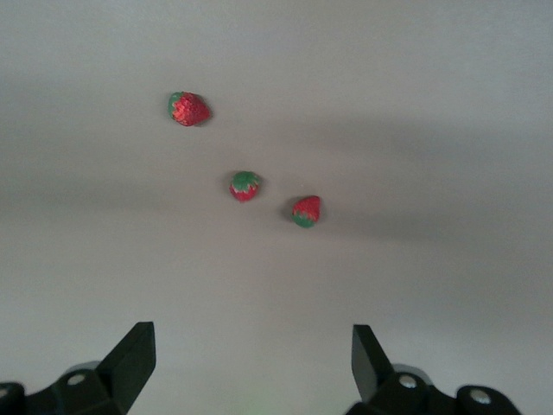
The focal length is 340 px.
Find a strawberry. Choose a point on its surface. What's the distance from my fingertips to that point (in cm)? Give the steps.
Where the fingertips would meet: at (256, 330), depth ≈ 16.4 cm
Strawberry: at (188, 110), depth ≈ 31.8 cm
Ahead = object depth − fingertip depth = 31.8 − 16.4 = 15.4 cm
Right of the fingertips ≈ -7.5 cm
Down from the fingertips ≈ -15.4 cm
Straight-line distance = √(ahead² + right² + down²) = √(15.4² + (-7.5)² + (-15.4)²) = 23.0 cm
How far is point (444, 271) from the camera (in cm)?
43.1
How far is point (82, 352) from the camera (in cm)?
48.3
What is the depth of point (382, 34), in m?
0.316
